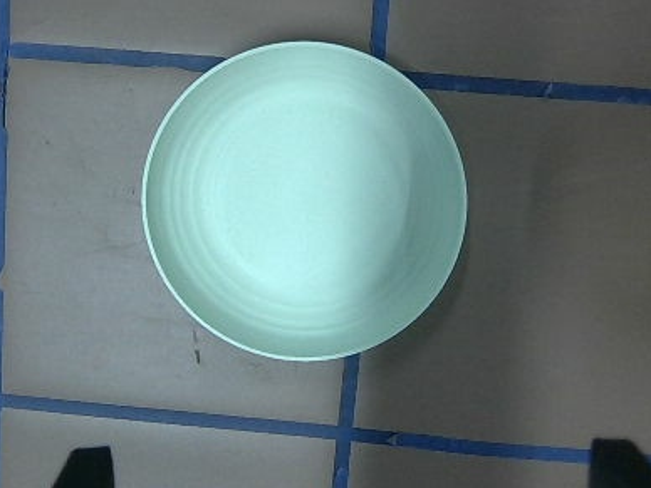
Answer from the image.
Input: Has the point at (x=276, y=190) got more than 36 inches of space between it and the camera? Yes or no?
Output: no
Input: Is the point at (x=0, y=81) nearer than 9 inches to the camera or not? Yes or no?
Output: no
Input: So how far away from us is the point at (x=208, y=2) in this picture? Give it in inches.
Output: The depth is 18.7 inches.
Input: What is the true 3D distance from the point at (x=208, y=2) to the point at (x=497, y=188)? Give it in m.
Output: Around 0.218 metres.
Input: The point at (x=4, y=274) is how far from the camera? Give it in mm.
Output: The camera is 515 millimetres from the point at (x=4, y=274).
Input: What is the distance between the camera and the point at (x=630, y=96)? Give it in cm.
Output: 48.9 centimetres, roughly.
